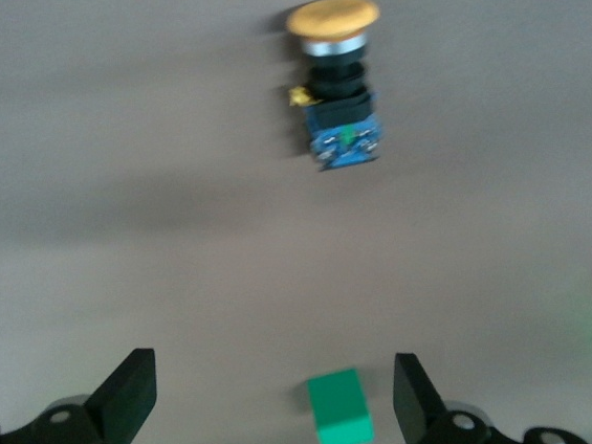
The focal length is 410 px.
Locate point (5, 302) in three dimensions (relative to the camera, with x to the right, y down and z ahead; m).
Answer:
(-0.196, 0.054, 0.274)

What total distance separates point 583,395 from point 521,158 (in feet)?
1.346

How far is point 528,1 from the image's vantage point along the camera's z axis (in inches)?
8.25

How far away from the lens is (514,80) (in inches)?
9.27

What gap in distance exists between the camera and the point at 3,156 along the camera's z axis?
21.6 cm

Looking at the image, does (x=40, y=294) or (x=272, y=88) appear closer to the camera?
(x=272, y=88)

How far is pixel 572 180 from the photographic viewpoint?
0.289 metres

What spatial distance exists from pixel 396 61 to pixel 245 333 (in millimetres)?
232

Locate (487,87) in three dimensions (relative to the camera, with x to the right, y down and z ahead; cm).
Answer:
(11.3, -7.9, 23.6)

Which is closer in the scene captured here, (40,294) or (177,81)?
(177,81)

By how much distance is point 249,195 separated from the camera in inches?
10.01

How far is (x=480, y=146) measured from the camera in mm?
259

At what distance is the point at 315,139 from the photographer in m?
0.207

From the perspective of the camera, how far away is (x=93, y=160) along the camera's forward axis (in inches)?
8.85

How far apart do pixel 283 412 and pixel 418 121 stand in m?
0.319

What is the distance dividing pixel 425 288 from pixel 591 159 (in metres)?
0.151

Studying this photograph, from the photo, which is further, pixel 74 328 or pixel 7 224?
pixel 74 328

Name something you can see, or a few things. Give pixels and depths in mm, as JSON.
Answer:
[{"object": "button", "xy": [337, 86], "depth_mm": 192}]
